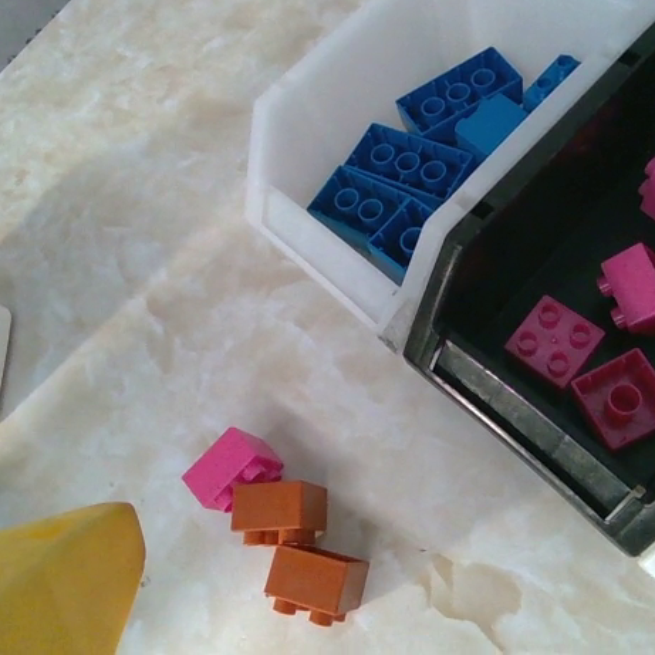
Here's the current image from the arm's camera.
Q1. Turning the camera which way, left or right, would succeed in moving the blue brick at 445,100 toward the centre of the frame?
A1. right

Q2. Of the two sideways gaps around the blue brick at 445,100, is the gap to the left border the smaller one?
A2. no

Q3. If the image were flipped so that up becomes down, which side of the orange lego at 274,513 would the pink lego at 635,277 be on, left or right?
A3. right

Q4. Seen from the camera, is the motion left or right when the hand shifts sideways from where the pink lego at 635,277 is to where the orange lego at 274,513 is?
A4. left

